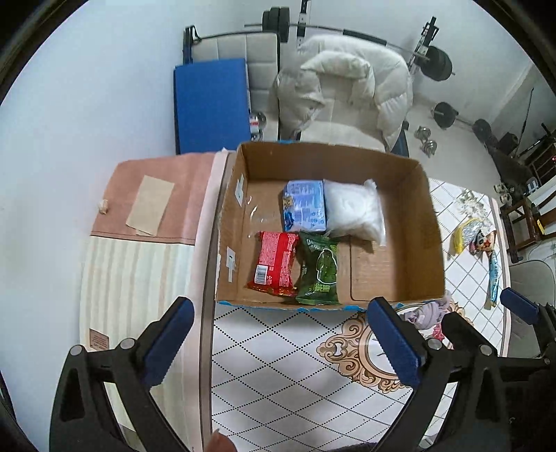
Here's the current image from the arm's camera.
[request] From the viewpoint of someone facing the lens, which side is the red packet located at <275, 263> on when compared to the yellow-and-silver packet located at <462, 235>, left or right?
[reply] right
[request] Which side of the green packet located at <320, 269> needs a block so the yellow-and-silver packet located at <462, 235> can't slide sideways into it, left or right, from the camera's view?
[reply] right
